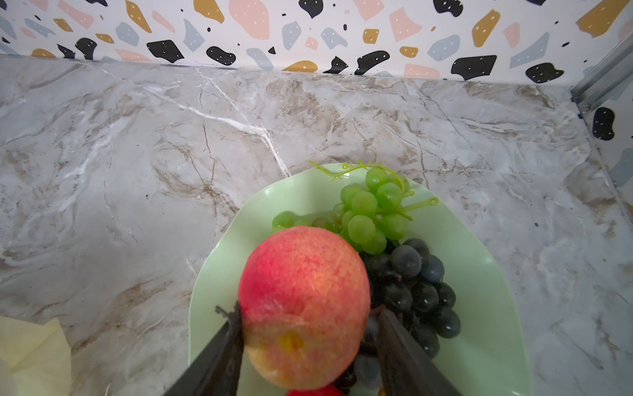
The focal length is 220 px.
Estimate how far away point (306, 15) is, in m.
0.30
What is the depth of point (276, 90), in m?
0.33
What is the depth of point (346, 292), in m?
0.09
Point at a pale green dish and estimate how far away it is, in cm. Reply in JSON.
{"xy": [480, 291], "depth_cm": 16.3}
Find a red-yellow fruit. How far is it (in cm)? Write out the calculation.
Position in the image: (301, 291)
Edge pixels: (242, 317), (370, 299)
Size in the image = sqrt((370 - 242)^2 + (317 - 299)^2) = 129 px
Real size ≈ 5.3 cm
Distance from the camera = focal length * real size / size in the image = 220 * 5.3 / 129 = 9.0 cm
